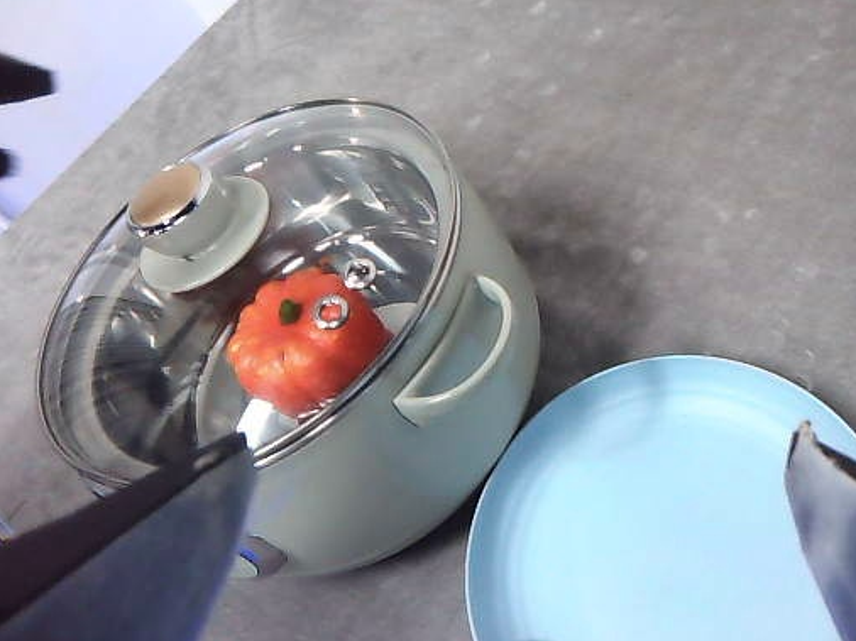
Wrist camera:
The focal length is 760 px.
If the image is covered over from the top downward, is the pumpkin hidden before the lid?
no
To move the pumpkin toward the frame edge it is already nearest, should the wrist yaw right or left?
right
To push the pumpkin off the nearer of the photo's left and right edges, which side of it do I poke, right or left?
right
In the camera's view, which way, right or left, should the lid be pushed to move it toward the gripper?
right
